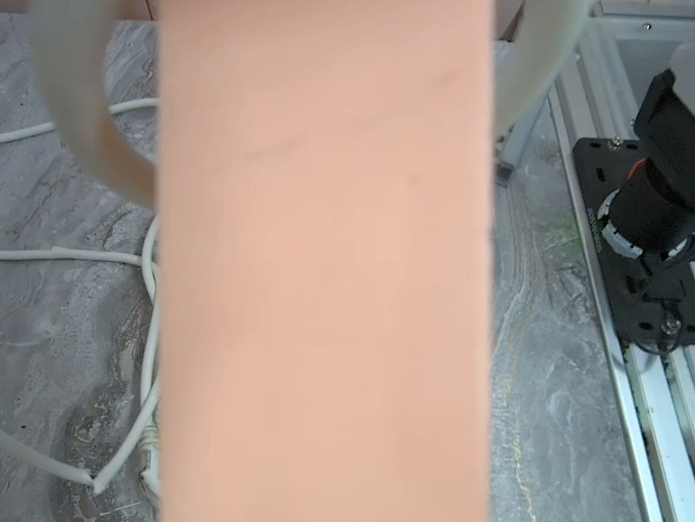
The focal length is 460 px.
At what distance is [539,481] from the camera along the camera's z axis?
310mm

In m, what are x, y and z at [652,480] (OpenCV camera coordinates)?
(0.209, 0.143, 0.317)

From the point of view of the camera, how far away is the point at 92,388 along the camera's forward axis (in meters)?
0.319

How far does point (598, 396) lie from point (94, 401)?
1.215 feet

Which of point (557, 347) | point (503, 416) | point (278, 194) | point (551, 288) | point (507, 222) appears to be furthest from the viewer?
point (507, 222)

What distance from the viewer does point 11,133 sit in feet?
1.433

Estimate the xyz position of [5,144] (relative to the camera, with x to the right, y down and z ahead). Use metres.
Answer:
(-0.328, -0.103, 0.432)

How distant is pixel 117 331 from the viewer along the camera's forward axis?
1.127 ft

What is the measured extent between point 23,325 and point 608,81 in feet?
1.970

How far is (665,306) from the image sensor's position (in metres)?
0.377

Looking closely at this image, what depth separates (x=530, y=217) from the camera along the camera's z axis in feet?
1.401

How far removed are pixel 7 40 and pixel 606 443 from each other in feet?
2.239

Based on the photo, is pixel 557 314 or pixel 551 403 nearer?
pixel 551 403

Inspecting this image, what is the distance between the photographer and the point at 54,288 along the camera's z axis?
358 millimetres

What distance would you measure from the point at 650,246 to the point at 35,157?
544mm

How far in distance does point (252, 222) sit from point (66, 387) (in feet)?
1.120

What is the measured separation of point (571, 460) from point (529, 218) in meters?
0.197

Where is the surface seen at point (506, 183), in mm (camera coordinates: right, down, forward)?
(145, -65, 444)

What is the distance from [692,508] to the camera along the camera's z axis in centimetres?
31.0

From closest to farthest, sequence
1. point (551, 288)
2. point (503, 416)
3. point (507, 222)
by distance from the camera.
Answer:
point (503, 416)
point (551, 288)
point (507, 222)

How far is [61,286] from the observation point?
360 millimetres

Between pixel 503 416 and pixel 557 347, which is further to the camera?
pixel 557 347
